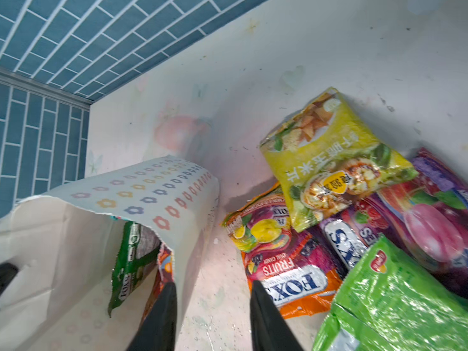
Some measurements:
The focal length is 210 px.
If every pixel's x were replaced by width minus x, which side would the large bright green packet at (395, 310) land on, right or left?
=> Left
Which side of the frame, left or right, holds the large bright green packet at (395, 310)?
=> Right
